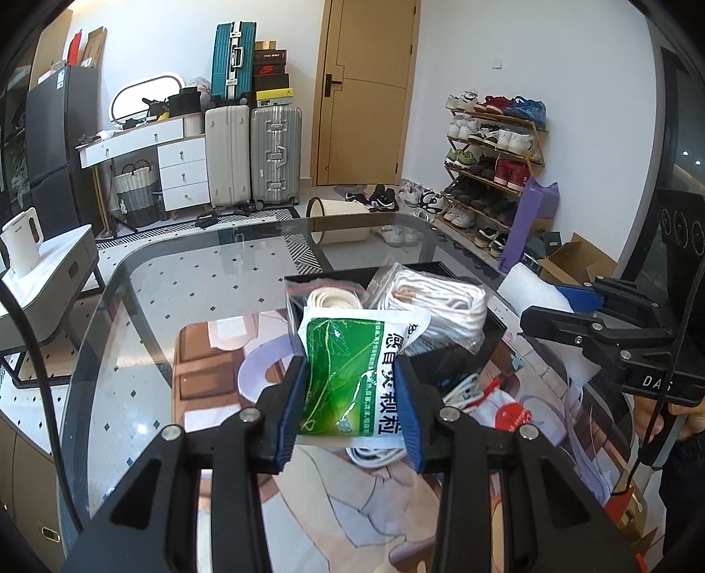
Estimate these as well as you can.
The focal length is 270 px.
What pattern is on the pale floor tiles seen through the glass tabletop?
Small dark diamonds or dots
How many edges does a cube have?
Twelve
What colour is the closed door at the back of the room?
Tan
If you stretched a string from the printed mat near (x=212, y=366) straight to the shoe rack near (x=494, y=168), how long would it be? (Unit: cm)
174
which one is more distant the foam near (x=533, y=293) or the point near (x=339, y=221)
point near (x=339, y=221)
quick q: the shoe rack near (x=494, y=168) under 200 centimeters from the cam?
yep
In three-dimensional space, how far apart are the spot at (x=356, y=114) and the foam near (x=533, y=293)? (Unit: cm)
246
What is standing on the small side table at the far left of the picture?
A white kettle or jug
